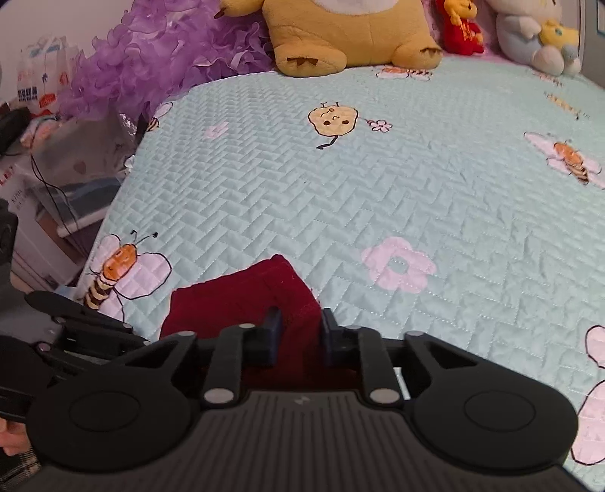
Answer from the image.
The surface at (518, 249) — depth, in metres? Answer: approximately 0.180 m
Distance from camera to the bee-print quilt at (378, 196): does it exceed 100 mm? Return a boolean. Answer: true
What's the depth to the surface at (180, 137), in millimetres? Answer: approximately 421 mm
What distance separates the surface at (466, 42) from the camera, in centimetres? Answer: approximately 62.4 cm
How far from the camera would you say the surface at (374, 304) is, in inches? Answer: approximately 7.0 in
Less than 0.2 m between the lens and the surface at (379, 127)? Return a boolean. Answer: false
